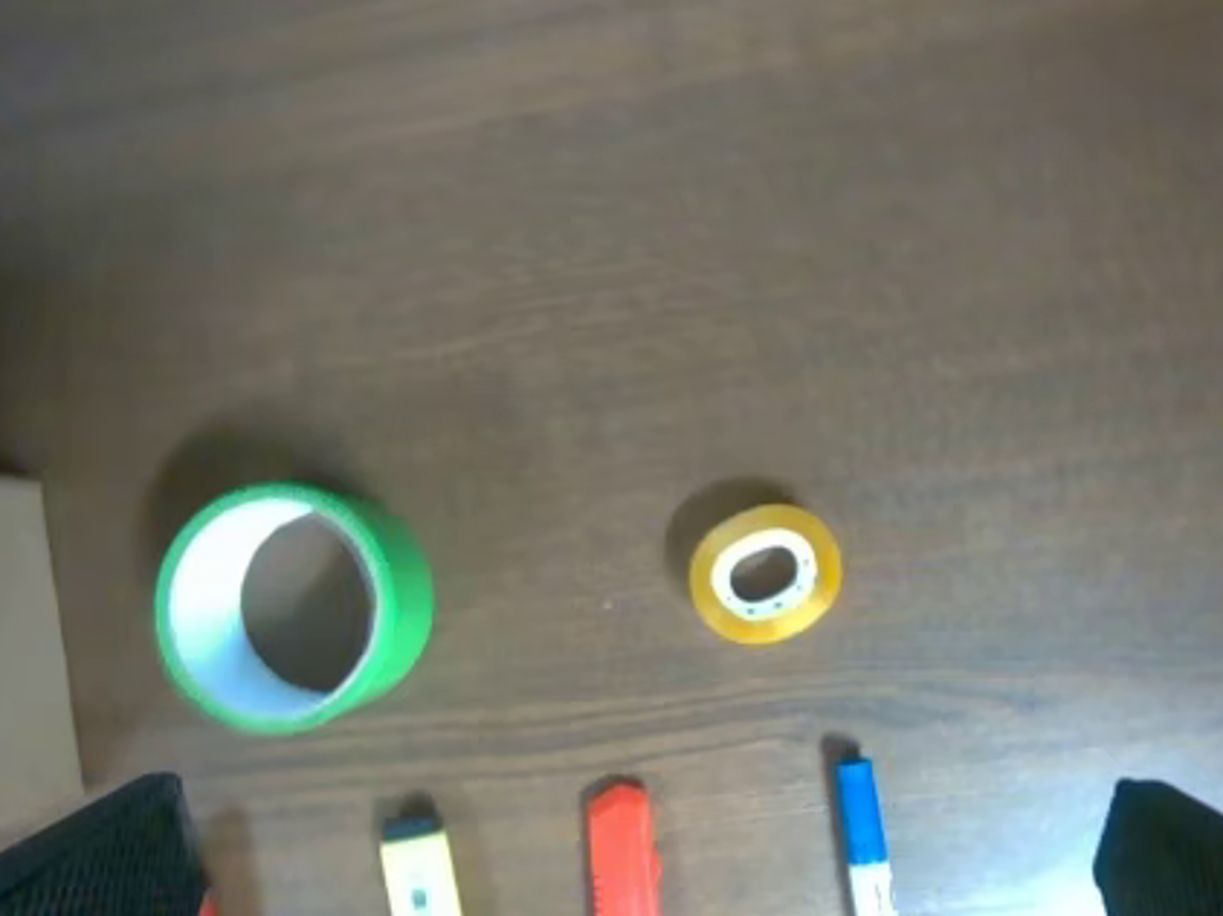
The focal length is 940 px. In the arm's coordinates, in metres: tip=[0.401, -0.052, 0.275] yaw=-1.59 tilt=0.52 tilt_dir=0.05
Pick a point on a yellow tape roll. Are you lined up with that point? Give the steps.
Yellow tape roll: pixel (757, 621)
Where the gripper would land: (686, 628)
Offset right in the picture ≈ 0.028 m
Offset up in the picture ≈ 0.005 m
Picture right, in the arm's axes = (cos(yaw), sin(yaw)) = (cos(-1.59), sin(-1.59)) = (-0.019, -1.000)
Picture up, in the arm's axes = (-sin(yaw), cos(yaw)) = (1.000, -0.019)
Move = offset right × picture right + offset up × picture up = 0.028 × (-0.019, -1.000) + 0.005 × (1.000, -0.019) = (0.004, -0.028) m
New position = tip + move = (0.401, -0.052) + (0.004, -0.028) = (0.405, -0.080) m
Distance to move = √(0.004² + (-0.028)²) = 0.028 m
Lined up (within 0.02 m)? 0.028 ≥ 0.02, so no
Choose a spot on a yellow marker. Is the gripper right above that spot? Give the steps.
Yellow marker: pixel (415, 853)
Where the gripper would land: (686, 628)
Offset right in the picture ≈ -0.103 m
Offset up in the picture ≈ -0.087 m
Picture right, in the arm's axes = (cos(yaw), sin(yaw)) = (cos(-1.59), sin(-1.59)) = (-0.019, -1.000)
Picture up, in the arm's axes = (-sin(yaw), cos(yaw)) = (1.000, -0.019)
Move = offset right × picture right + offset up × picture up = -0.103 × (-0.019, -1.000) + (-0.087) × (1.000, -0.019) = (-0.085, 0.105) m
New position = tip + move = (0.401, -0.052) + (-0.085, 0.105) = (0.316, 0.053) m
Distance to move = √((-0.085)² + 0.105²) = 0.135 m
Lined up (within 0.02 m)? 0.135 ≥ 0.02, so no
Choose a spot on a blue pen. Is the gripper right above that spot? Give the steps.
Blue pen: pixel (867, 853)
Where the gripper would land: (686, 628)
Offset right in the picture ≈ 0.070 m
Offset up in the picture ≈ -0.083 m
Picture right, in the arm's axes = (cos(yaw), sin(yaw)) = (cos(-1.59), sin(-1.59)) = (-0.019, -1.000)
Picture up, in the arm's axes = (-sin(yaw), cos(yaw)) = (1.000, -0.019)
Move = offset right × picture right + offset up × picture up = 0.070 × (-0.019, -1.000) + (-0.083) × (1.000, -0.019) = (-0.084, -0.068) m
New position = tip + move = (0.401, -0.052) + (-0.084, -0.068) = (0.317, -0.120) m
Distance to move = √((-0.084)² + (-0.068)²) = 0.108 m
Lined up (within 0.02 m)? 0.108 ≥ 0.02, so no
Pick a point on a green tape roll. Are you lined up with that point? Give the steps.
Green tape roll: pixel (221, 673)
Where the gripper would land: (686, 628)
Offset right in the picture ≈ -0.175 m
Offset up in the picture ≈ -0.017 m
Picture right, in the arm's axes = (cos(yaw), sin(yaw)) = (cos(-1.59), sin(-1.59)) = (-0.019, -1.000)
Picture up, in the arm's axes = (-sin(yaw), cos(yaw)) = (1.000, -0.019)
Move = offset right × picture right + offset up × picture up = -0.175 × (-0.019, -1.000) + (-0.017) × (1.000, -0.019) = (-0.014, 0.175) m
New position = tip + move = (0.401, -0.052) + (-0.014, 0.175) = (0.387, 0.123) m
Distance to move = √((-0.014)² + 0.175²) = 0.176 m
Lined up (within 0.02 m)? 0.176 ≥ 0.02, so no
